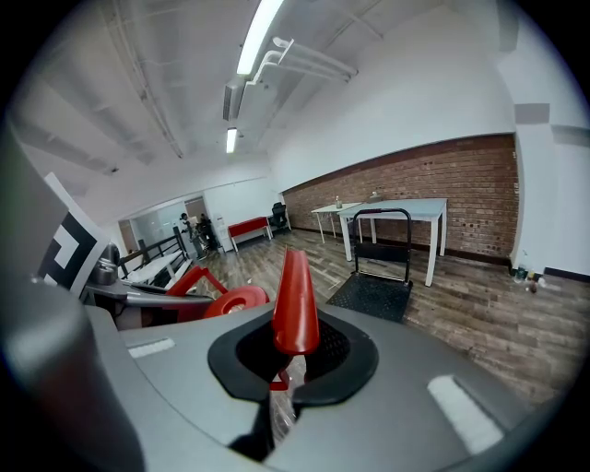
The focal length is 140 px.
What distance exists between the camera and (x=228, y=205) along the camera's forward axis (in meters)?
4.283

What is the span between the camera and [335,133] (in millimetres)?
2085

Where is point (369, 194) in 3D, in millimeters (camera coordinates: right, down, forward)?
(1202, -653, 2130)

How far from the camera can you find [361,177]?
2145mm

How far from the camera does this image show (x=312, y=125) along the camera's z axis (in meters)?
2.426

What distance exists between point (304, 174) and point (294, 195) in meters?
1.112

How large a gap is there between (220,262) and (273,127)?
12.544ft

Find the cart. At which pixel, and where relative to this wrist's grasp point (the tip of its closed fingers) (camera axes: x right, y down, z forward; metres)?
(373, 296), offset (0.632, 0.470, 0.888)

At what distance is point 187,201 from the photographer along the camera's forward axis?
4.288 m

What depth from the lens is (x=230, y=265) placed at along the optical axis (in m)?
2.923

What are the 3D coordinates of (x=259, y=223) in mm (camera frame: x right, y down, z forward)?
(-1180, -287, 4163)

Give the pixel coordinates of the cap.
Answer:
[234, 301]

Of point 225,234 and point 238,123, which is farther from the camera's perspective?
point 225,234

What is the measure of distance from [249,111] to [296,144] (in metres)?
1.352

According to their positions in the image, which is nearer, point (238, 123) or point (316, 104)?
point (316, 104)

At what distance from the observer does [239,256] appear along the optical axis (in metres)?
3.402

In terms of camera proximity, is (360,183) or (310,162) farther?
(310,162)

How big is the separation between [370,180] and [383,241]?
105.3cm

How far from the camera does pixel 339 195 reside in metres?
2.726
